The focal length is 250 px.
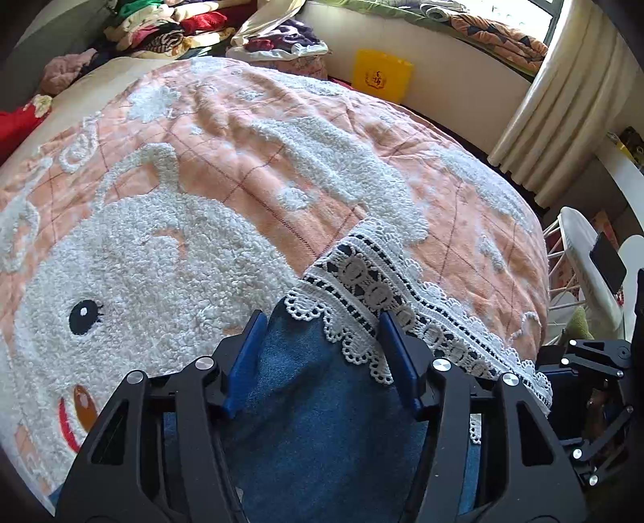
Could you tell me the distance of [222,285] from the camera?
125 mm

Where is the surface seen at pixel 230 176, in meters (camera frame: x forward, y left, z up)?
(0.165, 0.066, 0.058)

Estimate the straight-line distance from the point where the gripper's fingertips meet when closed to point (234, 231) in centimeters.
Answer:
7.3

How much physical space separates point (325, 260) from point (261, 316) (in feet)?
0.127

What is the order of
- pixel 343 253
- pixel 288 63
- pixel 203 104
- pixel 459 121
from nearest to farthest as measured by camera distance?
pixel 343 253, pixel 203 104, pixel 288 63, pixel 459 121

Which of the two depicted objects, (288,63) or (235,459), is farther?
(288,63)

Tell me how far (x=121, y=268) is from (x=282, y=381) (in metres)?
0.127

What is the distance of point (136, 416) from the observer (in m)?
0.044

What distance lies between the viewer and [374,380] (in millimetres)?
102

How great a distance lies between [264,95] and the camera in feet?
0.820

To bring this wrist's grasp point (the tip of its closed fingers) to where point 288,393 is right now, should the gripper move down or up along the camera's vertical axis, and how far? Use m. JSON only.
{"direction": "down", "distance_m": 0.022}

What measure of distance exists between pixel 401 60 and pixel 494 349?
1442mm

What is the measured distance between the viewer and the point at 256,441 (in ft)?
0.256

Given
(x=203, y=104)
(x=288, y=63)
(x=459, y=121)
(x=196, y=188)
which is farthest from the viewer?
(x=459, y=121)

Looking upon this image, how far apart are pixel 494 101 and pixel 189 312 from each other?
1470mm

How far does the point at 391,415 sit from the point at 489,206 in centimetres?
21.9

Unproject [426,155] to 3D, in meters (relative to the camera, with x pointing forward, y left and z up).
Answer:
(0.232, -0.112, 0.109)

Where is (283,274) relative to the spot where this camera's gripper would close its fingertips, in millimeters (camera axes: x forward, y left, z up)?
(3, 20, 25)

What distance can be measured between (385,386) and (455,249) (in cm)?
11.8

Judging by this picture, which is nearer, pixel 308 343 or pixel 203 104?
pixel 308 343

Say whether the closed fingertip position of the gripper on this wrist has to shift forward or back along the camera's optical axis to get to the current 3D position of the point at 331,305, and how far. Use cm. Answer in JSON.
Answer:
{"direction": "back", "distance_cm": 2.0}

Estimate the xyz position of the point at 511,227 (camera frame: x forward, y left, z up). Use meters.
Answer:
(0.200, -0.198, 0.031)

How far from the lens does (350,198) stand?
171mm

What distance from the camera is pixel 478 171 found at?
0.240 m

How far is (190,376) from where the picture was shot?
0.065 metres

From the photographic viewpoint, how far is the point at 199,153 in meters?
0.181

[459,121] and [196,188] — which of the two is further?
[459,121]
